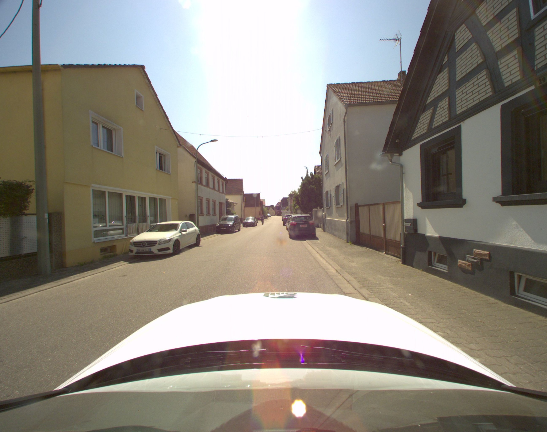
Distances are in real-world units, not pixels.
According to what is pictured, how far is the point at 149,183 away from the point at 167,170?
8.03ft

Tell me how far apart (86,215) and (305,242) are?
9.66 m

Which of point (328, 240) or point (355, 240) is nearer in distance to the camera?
point (355, 240)

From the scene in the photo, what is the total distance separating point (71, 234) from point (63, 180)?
186 centimetres

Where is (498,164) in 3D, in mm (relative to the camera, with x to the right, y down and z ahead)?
(3595, -817, 3329)

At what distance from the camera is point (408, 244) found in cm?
567

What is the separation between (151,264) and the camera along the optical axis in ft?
23.4

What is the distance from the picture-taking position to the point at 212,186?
23.0m

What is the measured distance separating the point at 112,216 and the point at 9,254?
371 centimetres

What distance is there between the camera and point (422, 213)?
5150 mm

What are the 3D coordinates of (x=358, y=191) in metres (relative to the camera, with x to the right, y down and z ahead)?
(4.03, -1.14, 10.18)

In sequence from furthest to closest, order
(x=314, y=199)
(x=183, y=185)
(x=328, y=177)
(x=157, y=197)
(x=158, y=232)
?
(x=314, y=199)
(x=183, y=185)
(x=328, y=177)
(x=157, y=197)
(x=158, y=232)

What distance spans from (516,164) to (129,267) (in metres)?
9.60

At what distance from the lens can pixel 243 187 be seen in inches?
1932

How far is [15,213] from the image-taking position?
19.1ft

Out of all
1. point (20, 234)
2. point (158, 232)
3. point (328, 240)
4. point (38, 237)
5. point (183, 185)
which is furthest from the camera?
point (183, 185)

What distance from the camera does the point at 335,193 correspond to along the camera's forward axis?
12.8 meters

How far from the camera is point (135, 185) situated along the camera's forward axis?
33.6ft

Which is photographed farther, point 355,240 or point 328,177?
point 328,177

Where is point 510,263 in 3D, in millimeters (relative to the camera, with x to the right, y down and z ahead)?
(3580, 737, 3144)

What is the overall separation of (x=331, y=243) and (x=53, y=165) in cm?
1132

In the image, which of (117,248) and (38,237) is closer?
(38,237)

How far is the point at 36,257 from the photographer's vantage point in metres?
6.16
